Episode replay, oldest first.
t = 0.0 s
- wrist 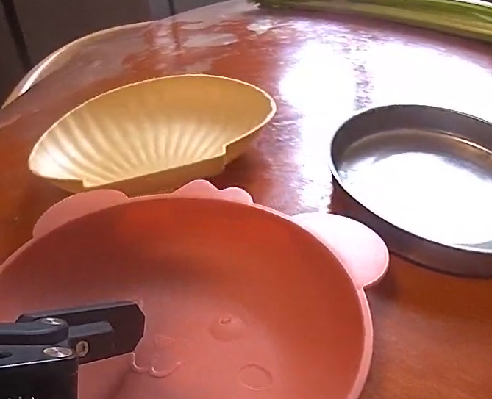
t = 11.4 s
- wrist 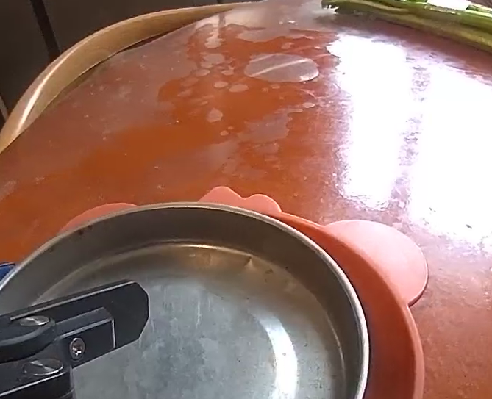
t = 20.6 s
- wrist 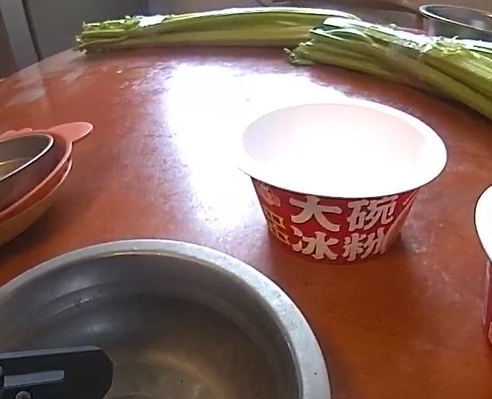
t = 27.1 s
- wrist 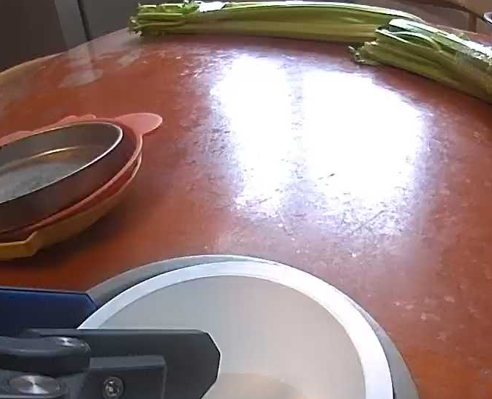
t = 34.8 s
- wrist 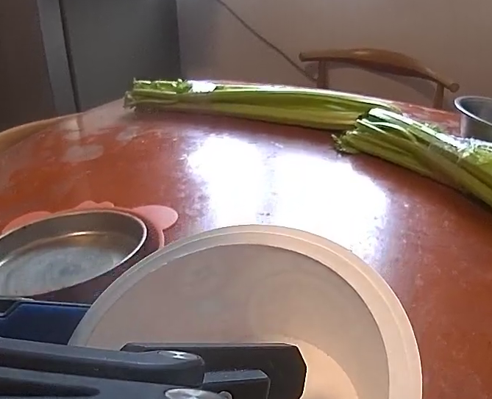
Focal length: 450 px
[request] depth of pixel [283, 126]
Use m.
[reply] 0.631 m
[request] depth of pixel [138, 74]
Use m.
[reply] 1.310 m
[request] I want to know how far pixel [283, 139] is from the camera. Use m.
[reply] 0.589 m
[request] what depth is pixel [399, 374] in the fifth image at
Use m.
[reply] 0.099 m
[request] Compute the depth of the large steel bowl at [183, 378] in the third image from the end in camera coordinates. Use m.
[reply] 0.166 m
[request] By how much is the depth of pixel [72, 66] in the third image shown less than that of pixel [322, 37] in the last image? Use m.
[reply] 0.768 m
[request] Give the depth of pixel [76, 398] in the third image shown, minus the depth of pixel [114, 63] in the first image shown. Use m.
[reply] -0.367 m
